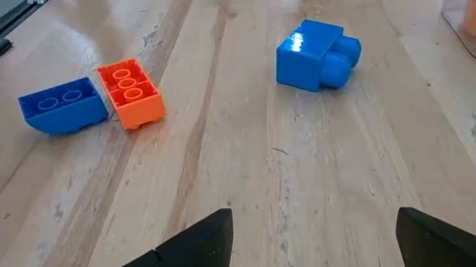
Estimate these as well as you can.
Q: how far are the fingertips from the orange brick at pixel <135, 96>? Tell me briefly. 19.5 cm.
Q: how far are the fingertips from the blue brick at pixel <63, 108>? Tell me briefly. 20.5 cm.
